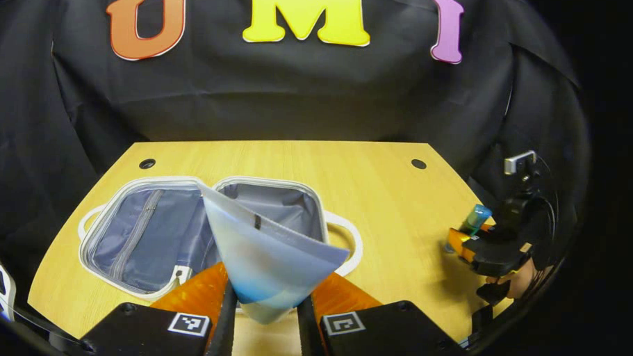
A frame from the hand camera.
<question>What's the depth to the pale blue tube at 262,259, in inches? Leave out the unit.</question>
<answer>3.2</answer>
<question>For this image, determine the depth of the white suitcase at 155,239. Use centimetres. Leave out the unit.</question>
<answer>27.0</answer>
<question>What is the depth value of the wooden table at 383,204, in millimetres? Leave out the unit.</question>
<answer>481</answer>
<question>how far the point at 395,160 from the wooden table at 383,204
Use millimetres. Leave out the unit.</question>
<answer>209</answer>
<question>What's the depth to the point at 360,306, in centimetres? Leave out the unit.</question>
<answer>8.9</answer>
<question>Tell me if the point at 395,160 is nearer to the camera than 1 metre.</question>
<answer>yes</answer>
